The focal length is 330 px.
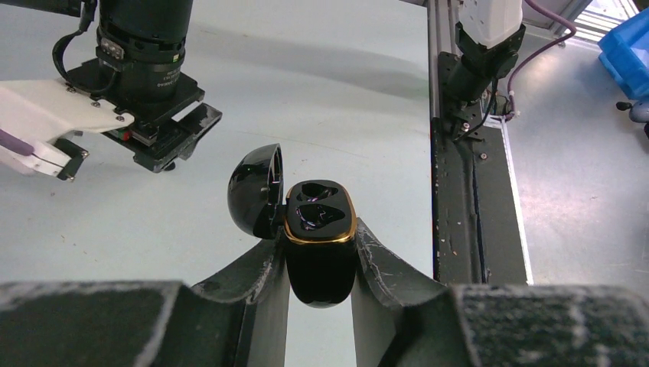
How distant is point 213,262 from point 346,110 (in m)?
0.29

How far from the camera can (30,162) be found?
200 millimetres

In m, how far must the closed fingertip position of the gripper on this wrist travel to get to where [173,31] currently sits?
0.19

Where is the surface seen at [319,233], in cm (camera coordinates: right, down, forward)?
(-0.2, 1.6, 10.3)

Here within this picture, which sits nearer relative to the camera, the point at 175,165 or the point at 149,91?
the point at 149,91

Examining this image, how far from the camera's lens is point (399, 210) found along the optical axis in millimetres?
438

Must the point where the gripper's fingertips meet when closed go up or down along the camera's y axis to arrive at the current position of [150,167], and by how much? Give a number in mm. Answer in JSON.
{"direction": "up", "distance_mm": 32}

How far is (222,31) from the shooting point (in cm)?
55.5

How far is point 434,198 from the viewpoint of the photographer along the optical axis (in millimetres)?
459

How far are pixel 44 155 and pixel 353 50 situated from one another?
19.71 inches

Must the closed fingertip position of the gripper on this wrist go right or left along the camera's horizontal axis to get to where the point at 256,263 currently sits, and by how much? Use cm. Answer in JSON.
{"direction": "left", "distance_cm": 1.8}

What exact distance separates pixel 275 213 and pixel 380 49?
57.1 centimetres

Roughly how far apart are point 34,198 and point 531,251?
1.995 ft

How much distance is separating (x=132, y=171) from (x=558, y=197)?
23.39 inches

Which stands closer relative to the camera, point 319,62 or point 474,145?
point 474,145

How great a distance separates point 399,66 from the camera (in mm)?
588

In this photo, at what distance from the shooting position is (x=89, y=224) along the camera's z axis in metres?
0.36

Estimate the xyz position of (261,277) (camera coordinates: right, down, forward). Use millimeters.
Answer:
(-16, 23, 81)

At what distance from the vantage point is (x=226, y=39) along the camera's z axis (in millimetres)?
547

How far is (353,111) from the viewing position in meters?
0.51

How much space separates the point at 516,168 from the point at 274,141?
0.37m

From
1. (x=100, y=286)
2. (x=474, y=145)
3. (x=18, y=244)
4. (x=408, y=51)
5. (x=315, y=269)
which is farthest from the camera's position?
(x=408, y=51)

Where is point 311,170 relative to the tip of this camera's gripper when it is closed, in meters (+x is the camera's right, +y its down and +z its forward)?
(-0.019, -0.037, 0.296)

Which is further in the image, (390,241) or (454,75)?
(454,75)

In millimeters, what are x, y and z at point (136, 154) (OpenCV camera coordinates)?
(-151, -24, 259)

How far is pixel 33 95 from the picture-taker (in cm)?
21.3

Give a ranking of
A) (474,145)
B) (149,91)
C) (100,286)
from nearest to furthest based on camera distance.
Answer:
1. (100,286)
2. (149,91)
3. (474,145)
